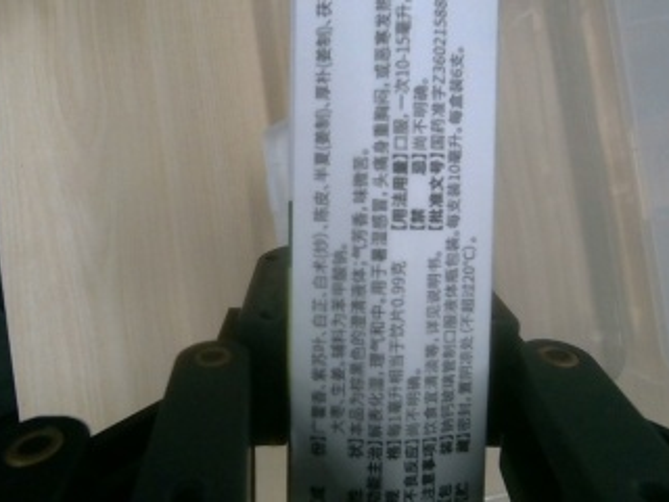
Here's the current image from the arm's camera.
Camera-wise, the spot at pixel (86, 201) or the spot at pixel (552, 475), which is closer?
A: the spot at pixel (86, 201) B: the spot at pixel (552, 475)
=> B
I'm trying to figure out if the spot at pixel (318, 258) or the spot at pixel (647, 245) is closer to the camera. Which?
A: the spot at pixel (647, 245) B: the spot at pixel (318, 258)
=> B
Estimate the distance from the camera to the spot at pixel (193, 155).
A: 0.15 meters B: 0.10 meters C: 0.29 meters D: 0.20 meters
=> C
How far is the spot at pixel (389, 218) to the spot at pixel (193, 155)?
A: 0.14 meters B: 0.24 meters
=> B
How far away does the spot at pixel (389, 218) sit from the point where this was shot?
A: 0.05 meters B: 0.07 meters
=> B
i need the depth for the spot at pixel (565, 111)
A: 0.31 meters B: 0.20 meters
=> A
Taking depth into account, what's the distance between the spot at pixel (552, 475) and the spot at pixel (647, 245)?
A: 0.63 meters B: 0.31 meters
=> B
